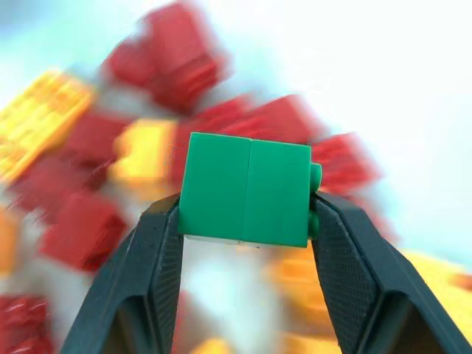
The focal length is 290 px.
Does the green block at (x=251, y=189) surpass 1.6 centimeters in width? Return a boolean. true
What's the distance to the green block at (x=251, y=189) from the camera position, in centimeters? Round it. About 9 centimeters from the camera.
